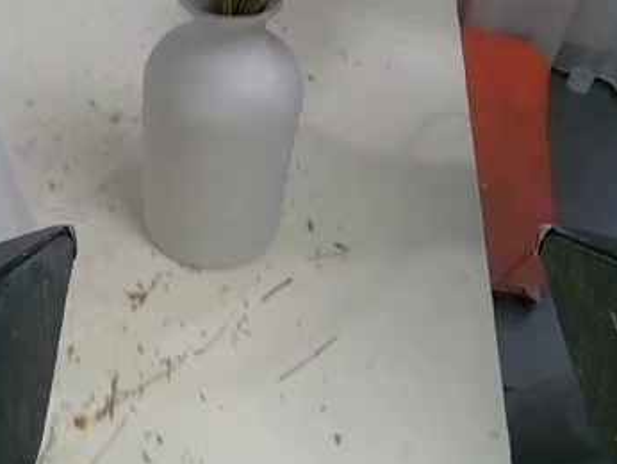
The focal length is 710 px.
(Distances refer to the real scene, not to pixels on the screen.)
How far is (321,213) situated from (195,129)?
122 millimetres

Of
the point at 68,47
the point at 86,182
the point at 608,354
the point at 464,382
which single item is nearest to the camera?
the point at 608,354

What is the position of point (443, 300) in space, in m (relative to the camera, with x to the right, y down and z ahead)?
(0.067, 0.035, 0.367)

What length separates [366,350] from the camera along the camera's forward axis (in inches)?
13.29

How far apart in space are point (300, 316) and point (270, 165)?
0.251 feet

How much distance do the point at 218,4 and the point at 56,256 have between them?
0.220 metres

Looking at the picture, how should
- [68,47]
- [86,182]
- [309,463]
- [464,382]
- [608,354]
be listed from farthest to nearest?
[68,47], [86,182], [464,382], [309,463], [608,354]

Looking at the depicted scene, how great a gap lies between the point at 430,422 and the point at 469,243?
12.0 centimetres

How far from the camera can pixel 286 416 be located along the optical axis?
306mm

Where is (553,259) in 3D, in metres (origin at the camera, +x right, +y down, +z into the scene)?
(0.034, 0.004, 0.103)

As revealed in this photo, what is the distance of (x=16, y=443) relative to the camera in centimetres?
7.7

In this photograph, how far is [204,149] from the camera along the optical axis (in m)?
0.301

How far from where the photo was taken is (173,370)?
312 millimetres

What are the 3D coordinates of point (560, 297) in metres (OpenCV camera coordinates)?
(0.035, 0.009, 0.102)

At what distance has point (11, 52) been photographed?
1.519 ft

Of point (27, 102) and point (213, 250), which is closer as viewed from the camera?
point (213, 250)

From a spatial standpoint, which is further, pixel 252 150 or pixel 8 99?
pixel 8 99

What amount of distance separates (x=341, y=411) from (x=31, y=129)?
24.9cm

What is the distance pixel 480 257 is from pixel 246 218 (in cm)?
13.7

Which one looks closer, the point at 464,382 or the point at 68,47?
the point at 464,382

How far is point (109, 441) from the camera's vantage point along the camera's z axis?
283mm

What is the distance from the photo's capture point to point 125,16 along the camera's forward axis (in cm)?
51.9

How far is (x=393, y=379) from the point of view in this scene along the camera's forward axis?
32.8 cm
